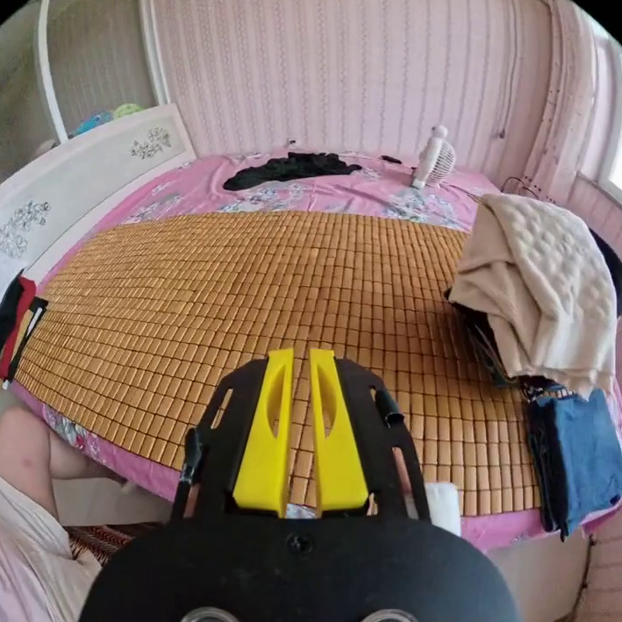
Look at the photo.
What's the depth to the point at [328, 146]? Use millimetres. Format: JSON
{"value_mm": 1669}
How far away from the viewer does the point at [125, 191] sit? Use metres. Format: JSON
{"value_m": 1.227}
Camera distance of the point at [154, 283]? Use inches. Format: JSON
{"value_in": 25.4}
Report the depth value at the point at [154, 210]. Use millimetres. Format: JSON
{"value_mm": 1083}
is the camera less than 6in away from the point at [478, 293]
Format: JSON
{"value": false}
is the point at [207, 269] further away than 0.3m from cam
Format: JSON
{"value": true}
